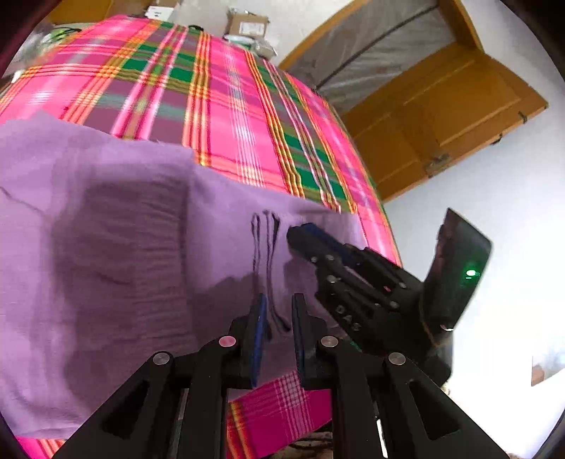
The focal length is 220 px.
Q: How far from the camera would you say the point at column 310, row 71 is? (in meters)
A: 1.330
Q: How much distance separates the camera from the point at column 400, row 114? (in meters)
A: 1.207
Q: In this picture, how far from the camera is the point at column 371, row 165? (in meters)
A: 1.362
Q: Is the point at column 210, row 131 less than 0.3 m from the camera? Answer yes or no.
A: Yes.
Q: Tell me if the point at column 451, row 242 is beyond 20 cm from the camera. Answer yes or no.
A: No.
